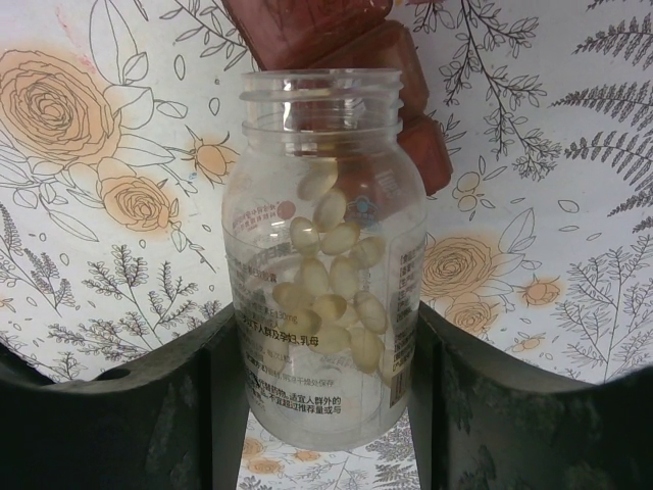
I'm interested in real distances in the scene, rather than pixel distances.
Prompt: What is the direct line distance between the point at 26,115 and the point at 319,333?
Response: The segment joining the point at 26,115 and the point at 319,333 has a length of 12.8 cm.

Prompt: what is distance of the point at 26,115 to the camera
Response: Relative to the camera, the point at 26,115 sits at a depth of 13.4 cm.

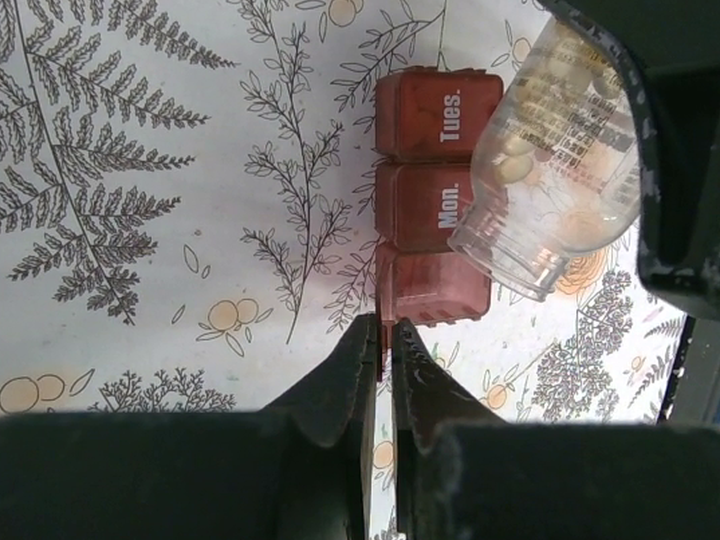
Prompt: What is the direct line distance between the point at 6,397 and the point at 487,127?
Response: The segment joining the point at 6,397 and the point at 487,127 has a length of 15.6 cm.

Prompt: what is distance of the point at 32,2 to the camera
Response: Relative to the camera, the point at 32,2 sits at a depth of 13.2 cm.

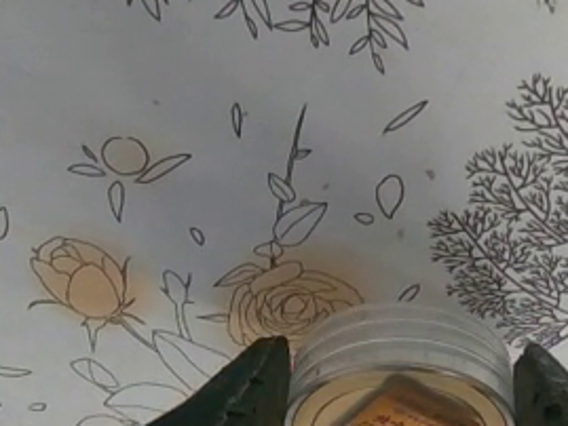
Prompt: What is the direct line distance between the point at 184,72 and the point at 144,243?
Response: The segment joining the point at 184,72 and the point at 144,243 has a length of 3.5 cm.

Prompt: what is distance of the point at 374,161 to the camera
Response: Relative to the camera, the point at 374,161 sits at a depth of 13.5 cm.

